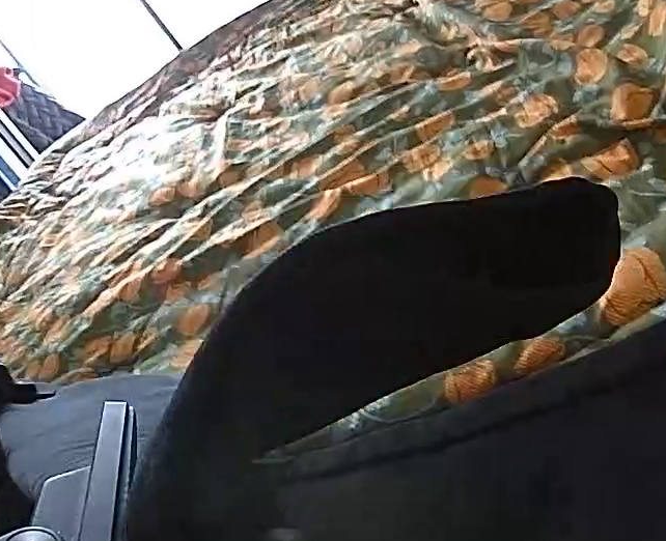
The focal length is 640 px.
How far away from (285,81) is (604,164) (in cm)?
73.6

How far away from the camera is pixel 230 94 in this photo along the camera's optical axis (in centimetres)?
125.5

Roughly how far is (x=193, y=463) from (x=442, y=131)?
2.024 feet

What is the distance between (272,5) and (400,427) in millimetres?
1580

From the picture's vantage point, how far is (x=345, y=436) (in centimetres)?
39.4

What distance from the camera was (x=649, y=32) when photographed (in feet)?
1.766

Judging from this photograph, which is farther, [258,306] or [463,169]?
[463,169]

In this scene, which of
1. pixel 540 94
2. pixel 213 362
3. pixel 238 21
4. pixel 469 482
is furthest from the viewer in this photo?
pixel 238 21

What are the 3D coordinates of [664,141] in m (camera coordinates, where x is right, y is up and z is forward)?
(0.265, 0.094, 0.445)

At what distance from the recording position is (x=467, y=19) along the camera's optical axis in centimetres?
79.1

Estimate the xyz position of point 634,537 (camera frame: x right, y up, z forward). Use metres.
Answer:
(0.138, -0.111, 0.239)

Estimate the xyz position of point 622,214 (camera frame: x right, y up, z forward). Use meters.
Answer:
(0.197, 0.035, 0.398)

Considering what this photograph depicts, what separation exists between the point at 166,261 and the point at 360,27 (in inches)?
25.27

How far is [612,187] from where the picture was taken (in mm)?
425

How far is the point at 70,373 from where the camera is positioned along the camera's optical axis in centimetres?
67.6

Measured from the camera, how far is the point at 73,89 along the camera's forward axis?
10.177 ft

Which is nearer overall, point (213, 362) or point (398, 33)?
point (213, 362)

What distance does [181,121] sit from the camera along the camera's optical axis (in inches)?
50.73

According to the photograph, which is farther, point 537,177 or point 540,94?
point 540,94

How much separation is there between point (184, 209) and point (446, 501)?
0.700 meters

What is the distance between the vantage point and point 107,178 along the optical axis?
1.276 meters

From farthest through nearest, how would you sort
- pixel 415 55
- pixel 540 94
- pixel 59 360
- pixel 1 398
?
pixel 415 55 → pixel 59 360 → pixel 540 94 → pixel 1 398

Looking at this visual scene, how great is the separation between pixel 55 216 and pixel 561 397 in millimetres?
1221
